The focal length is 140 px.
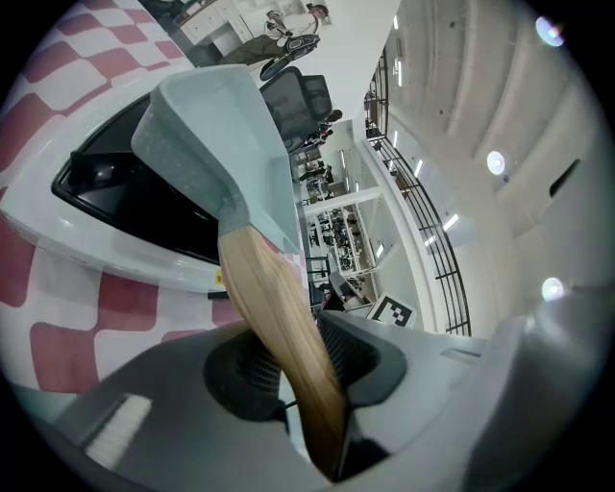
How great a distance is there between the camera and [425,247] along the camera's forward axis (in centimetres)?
287.4

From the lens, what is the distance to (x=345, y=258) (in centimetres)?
390.8

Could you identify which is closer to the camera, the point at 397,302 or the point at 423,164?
the point at 397,302

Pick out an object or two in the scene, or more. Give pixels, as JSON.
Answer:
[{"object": "handle", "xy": [280, 318]}, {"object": "pan", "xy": [207, 135]}]

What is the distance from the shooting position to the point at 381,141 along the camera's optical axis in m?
4.869

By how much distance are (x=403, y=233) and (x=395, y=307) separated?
3.831 metres

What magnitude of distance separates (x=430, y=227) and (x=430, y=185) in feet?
12.776

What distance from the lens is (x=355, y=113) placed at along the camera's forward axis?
256.9 cm

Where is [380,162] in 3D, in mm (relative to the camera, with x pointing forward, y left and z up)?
(4008, -2449, 2638)

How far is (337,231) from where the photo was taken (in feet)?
13.608

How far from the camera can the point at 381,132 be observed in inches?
176.13

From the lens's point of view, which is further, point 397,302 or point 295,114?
point 295,114

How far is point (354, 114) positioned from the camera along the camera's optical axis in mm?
2587

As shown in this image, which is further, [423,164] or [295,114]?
[423,164]

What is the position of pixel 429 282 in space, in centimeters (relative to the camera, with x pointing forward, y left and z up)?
(261.5, -280.8, -86.6)

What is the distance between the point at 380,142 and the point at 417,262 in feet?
16.352

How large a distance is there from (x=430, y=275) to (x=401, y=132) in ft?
24.664

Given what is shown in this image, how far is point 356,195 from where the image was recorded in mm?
3976
